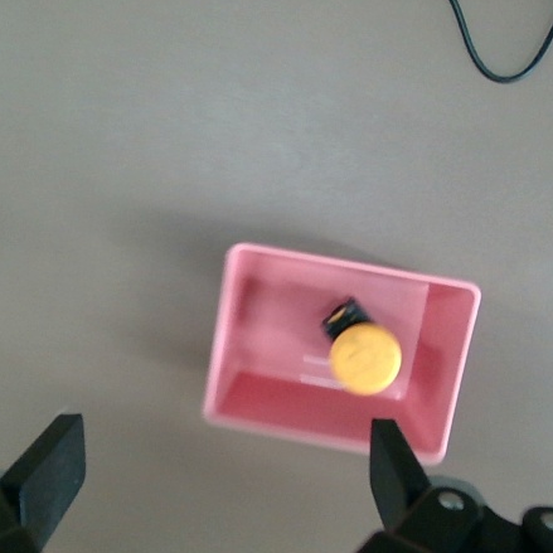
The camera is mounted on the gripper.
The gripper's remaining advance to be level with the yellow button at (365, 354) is 10.5 centimeters.
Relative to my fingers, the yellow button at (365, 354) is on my right.
